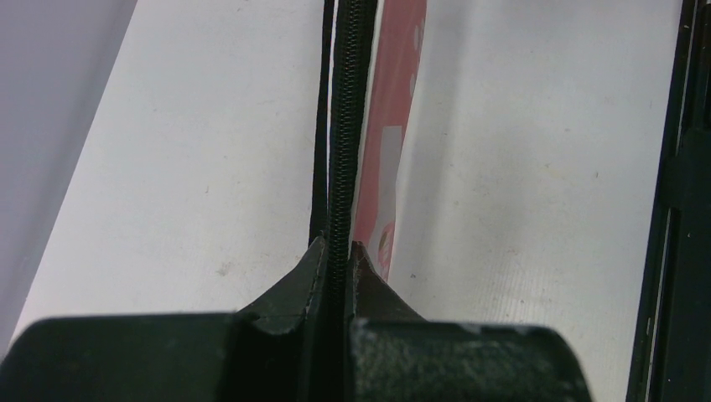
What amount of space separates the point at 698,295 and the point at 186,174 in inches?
22.84

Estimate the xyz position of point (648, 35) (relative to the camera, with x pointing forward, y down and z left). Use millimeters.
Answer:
(402, -191, -331)

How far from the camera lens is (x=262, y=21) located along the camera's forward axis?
49.0cm

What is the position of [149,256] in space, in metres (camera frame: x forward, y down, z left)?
(0.456, 0.065, 0.258)

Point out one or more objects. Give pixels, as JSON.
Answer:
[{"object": "cover", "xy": [394, 126]}]

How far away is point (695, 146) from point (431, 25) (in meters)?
0.315

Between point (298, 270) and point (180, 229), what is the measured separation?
15.86 inches

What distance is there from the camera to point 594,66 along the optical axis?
0.406 meters

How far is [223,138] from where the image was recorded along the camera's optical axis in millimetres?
468

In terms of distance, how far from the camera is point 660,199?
37.3 cm

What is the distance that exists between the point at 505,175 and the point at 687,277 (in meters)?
0.199

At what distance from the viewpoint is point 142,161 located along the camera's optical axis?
48.2cm

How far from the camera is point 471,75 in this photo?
0.428 m

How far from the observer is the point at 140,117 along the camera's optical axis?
49.5 cm

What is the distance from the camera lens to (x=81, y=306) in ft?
1.505

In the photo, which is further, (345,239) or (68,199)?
(68,199)

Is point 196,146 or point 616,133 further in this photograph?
point 196,146

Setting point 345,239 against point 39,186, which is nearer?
point 345,239
